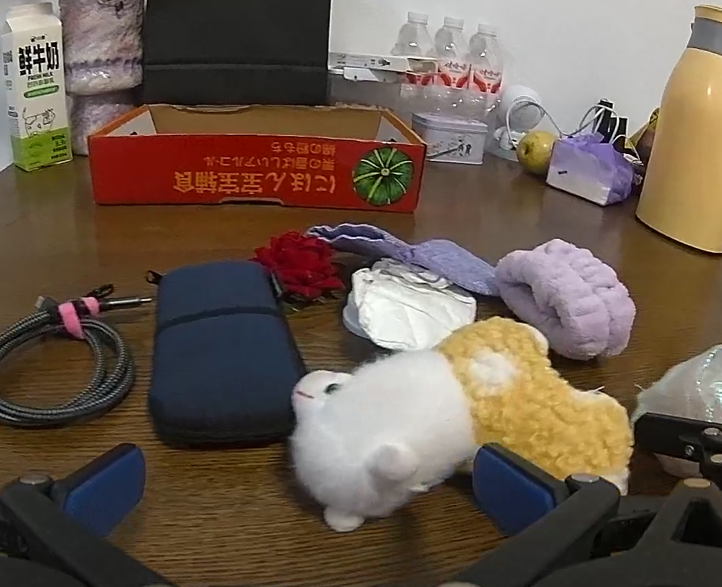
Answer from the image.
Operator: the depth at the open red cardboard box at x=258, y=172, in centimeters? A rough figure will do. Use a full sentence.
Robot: Looking through the camera, the open red cardboard box at x=258, y=172 is about 47 centimeters away.
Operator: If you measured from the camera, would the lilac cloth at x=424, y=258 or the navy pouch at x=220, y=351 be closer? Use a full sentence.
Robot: In this photo, of the lilac cloth at x=424, y=258 and the navy pouch at x=220, y=351, the one closer to the camera is the navy pouch.
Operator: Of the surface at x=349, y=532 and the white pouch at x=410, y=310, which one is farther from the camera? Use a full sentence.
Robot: Checking the white pouch at x=410, y=310 against the surface at x=349, y=532, the farther from the camera turns out to be the white pouch at x=410, y=310.
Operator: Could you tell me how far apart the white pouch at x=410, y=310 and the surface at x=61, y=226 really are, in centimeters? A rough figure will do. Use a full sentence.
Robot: The segment joining the white pouch at x=410, y=310 and the surface at x=61, y=226 has a length of 33 centimeters.
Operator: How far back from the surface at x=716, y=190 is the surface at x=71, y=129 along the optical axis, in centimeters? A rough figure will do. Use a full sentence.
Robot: The extra depth of the surface at x=71, y=129 over the surface at x=716, y=190 is 12 centimeters.
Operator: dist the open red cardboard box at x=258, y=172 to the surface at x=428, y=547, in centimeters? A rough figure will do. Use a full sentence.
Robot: The direct distance between the open red cardboard box at x=258, y=172 and the surface at x=428, y=547 works out to 38 centimeters.
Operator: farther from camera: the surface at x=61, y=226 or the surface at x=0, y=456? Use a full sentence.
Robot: Between the surface at x=61, y=226 and the surface at x=0, y=456, the one lying at greater depth is the surface at x=61, y=226.
